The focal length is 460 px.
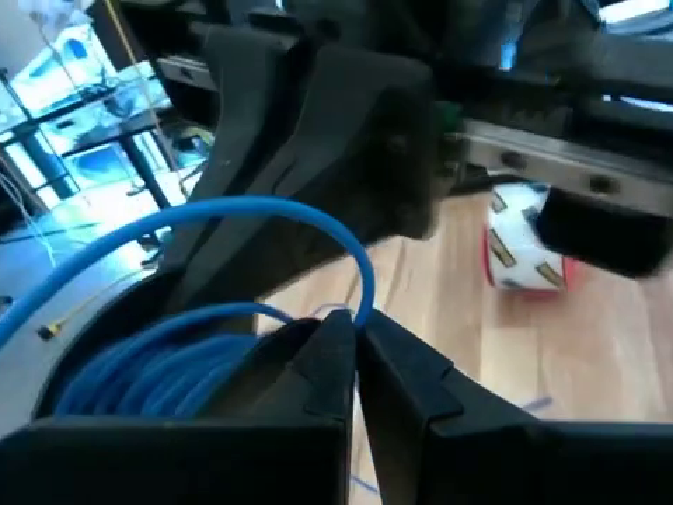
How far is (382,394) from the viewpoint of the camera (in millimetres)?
77

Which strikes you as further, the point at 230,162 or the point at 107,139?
the point at 107,139

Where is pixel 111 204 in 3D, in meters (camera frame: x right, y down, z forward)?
(-1.891, -0.406, 3.666)

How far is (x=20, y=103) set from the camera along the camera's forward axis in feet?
11.382

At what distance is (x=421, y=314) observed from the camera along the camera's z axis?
0.411 m

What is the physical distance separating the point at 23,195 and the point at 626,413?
4476 millimetres

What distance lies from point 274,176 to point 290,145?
0.39 inches

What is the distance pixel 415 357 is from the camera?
0.078 meters

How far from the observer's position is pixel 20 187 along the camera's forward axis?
11.962 feet

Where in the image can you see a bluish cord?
[173,366]

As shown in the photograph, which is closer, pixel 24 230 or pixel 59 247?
pixel 59 247

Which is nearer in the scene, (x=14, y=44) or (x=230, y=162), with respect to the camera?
(x=230, y=162)

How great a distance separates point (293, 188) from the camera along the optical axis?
0.108 m

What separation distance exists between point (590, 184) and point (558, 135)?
0.014 metres

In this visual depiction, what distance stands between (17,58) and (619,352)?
4.249m

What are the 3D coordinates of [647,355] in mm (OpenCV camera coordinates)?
(204, 68, 312)

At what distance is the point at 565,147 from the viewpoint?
0.362 ft

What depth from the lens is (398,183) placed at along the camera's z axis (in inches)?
4.88
